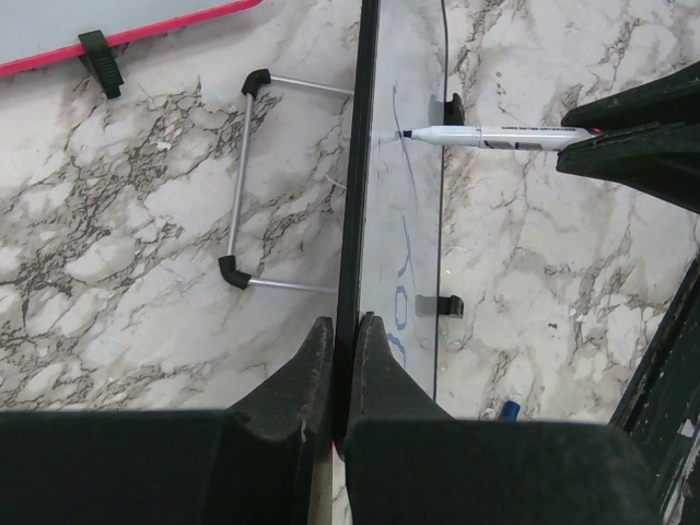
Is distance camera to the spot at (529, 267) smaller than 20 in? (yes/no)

Yes.

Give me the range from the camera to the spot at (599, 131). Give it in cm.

Approx. 19.1 cm.

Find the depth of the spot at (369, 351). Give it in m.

Approx. 0.109 m.

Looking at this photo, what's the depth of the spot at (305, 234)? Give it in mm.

Approx. 337 mm.

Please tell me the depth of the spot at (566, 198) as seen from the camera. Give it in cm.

Approx. 42.4 cm.

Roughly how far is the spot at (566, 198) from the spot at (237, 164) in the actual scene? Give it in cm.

Approx. 29.1 cm.

